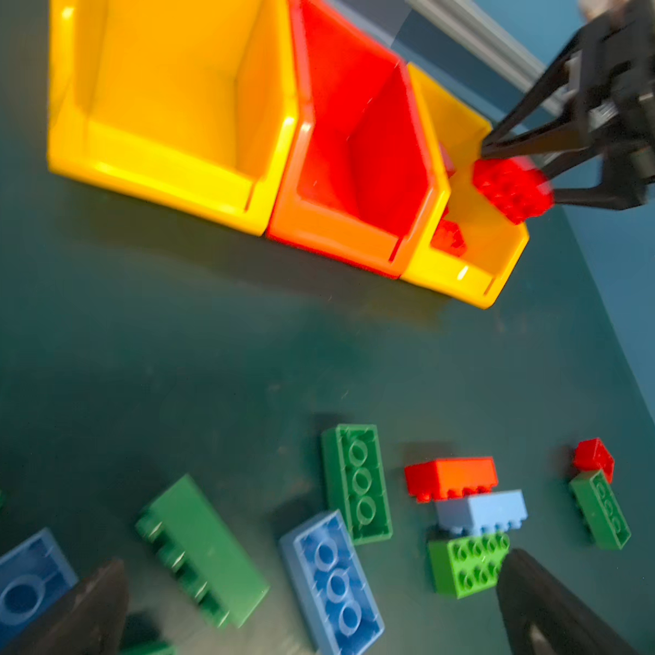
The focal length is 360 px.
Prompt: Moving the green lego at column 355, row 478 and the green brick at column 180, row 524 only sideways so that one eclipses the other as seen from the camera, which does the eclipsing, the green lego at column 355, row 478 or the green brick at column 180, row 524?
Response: the green brick

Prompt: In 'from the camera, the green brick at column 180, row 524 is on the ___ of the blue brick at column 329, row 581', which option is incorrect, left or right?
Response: right

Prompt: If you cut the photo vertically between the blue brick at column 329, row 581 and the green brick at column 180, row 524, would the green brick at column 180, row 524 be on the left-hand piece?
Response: yes

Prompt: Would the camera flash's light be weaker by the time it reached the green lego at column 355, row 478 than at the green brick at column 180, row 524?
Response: yes

